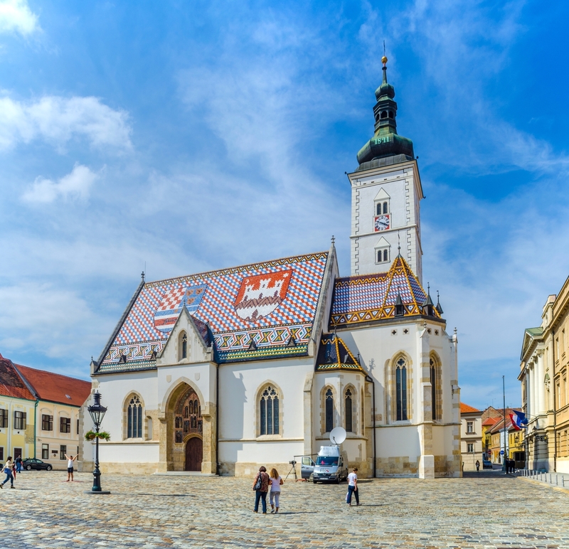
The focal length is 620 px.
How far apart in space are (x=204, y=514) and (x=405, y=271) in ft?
90.3

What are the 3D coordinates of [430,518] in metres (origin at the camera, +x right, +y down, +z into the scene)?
(3.76, 6.28, 15.83)

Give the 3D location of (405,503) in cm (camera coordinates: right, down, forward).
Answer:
(392, 741, 1988)

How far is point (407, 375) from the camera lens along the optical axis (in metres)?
37.4

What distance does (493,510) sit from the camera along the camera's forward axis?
17656 mm

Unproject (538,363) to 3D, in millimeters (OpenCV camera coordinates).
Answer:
(20571, 7164, 49781)

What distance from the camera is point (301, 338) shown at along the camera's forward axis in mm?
38344

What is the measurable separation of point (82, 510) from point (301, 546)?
852 centimetres

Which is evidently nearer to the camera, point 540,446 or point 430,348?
point 430,348

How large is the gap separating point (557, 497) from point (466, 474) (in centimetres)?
2338

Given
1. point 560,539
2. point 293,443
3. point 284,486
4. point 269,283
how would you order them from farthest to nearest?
point 269,283
point 293,443
point 284,486
point 560,539

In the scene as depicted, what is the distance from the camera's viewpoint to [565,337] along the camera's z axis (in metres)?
37.3

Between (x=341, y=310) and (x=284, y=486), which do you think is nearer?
(x=284, y=486)

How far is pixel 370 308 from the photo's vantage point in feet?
132

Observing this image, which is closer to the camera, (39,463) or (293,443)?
(293,443)

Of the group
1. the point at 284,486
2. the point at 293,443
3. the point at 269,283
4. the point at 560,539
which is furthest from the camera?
the point at 269,283

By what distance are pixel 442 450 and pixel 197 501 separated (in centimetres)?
2047

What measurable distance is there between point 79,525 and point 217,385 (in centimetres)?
2526

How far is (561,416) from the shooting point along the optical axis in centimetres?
3884

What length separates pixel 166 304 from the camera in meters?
46.5

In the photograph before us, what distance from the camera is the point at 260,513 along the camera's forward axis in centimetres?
1719

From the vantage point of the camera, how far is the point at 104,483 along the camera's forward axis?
30.8 m

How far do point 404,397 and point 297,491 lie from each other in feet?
43.7
